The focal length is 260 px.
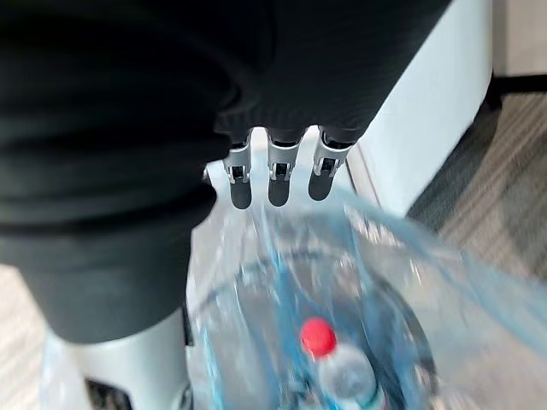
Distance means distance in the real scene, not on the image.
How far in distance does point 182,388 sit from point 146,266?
0.056 metres

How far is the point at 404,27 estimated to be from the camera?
5.3 cm

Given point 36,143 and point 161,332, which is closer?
point 36,143

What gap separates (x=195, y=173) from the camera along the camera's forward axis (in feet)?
0.198

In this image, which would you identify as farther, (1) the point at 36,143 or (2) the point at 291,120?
(2) the point at 291,120

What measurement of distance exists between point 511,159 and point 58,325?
80.6 centimetres

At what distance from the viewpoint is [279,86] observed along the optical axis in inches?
2.38

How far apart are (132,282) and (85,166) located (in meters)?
0.032

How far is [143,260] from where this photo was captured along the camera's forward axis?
0.062 metres

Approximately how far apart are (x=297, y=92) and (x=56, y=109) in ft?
0.159

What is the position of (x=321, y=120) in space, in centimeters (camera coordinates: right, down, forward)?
(1.7, -2.9, 7.7)

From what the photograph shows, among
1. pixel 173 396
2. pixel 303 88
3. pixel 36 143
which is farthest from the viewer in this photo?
pixel 173 396

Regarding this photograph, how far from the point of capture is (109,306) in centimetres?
6.5

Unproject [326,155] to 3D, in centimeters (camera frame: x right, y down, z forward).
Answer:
(3.2, -3.3, 13.7)

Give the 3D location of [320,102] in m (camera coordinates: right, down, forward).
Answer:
(0.015, -0.030, 0.068)

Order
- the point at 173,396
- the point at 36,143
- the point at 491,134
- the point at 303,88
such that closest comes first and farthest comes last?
the point at 36,143 < the point at 303,88 < the point at 173,396 < the point at 491,134

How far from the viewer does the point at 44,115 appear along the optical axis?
1.56 inches

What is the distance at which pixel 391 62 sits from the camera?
0.061 metres

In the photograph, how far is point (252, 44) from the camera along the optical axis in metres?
0.049

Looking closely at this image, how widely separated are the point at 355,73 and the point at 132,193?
5.7 cm

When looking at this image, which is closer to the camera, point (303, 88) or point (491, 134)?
point (303, 88)

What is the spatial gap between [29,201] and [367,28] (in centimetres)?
7.2

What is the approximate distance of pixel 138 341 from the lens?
0.240ft
